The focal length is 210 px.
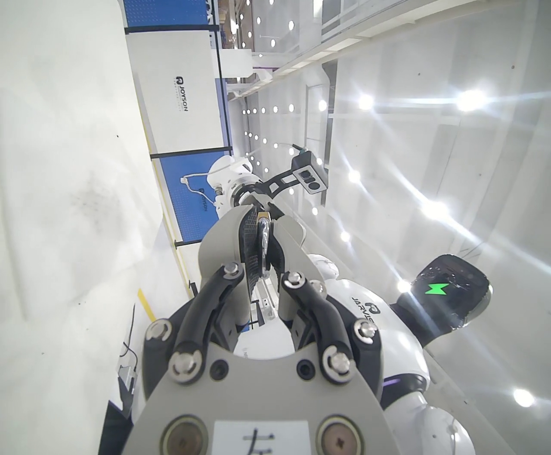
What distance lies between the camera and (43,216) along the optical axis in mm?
191

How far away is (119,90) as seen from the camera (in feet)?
1.436

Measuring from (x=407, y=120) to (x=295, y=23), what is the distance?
11.630 ft

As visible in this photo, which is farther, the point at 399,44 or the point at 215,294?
the point at 399,44

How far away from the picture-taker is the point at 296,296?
3.35 inches

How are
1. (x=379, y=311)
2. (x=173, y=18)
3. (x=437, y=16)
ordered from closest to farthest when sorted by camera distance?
(x=379, y=311) < (x=173, y=18) < (x=437, y=16)

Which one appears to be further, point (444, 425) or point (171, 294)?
point (171, 294)

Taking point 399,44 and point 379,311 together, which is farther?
point 399,44

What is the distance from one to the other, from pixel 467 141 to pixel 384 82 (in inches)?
72.43

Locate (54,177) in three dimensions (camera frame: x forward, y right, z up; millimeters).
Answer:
(212, -236, 55)

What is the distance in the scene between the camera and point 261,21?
5.370 m

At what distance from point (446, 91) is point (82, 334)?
483.6 cm

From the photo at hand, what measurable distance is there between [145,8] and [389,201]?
4.940 meters

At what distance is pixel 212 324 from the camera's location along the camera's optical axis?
0.241 ft

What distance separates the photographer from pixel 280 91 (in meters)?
5.986

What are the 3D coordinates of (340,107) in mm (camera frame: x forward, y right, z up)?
(4646, 1665, 2742)

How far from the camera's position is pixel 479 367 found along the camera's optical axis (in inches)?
117.28

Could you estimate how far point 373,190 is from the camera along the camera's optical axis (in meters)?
4.551

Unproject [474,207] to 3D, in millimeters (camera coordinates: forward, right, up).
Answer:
(3222, 3442, 329)

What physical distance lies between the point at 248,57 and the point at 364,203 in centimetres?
456.2

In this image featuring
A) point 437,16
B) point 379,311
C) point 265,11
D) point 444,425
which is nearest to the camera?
point 444,425

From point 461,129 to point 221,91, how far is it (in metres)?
3.774

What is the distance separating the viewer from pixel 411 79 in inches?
134.51
